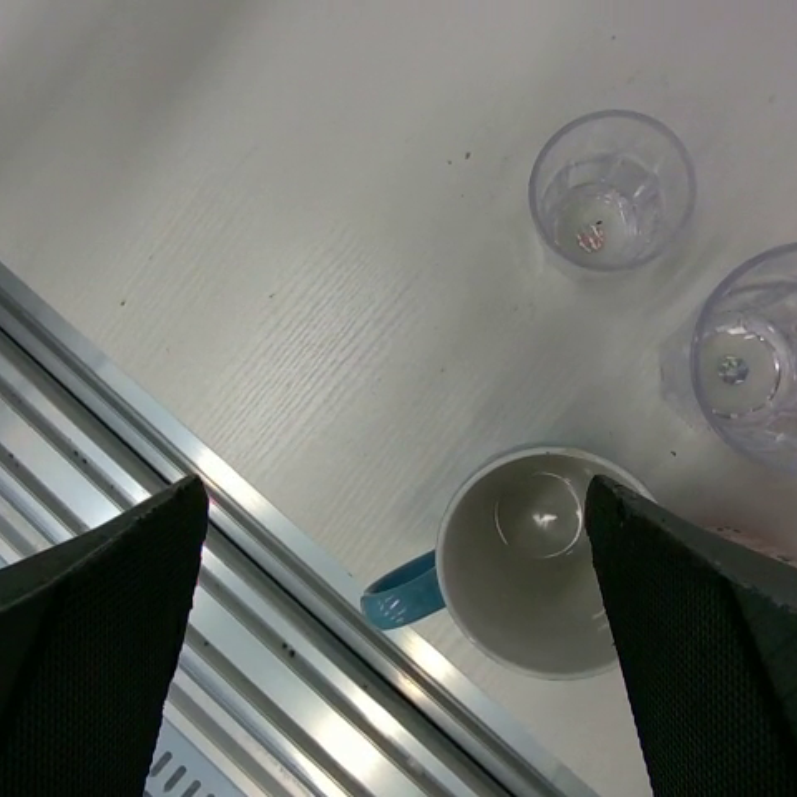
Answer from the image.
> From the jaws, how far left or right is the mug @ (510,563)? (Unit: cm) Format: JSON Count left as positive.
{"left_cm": -5.3}
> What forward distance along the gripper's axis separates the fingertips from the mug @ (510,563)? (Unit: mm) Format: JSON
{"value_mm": 59}
